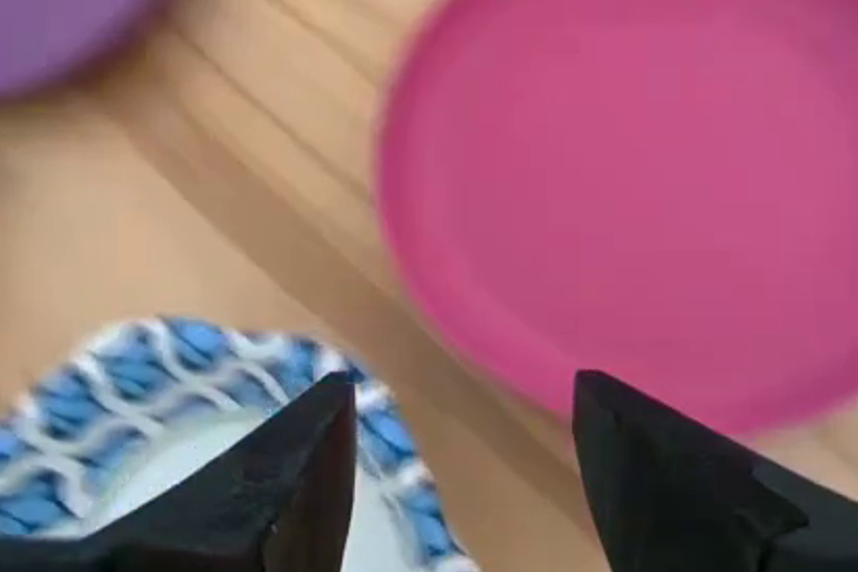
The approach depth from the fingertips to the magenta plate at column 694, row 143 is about 15cm.
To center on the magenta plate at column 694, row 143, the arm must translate right.
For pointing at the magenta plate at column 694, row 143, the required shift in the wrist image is up.
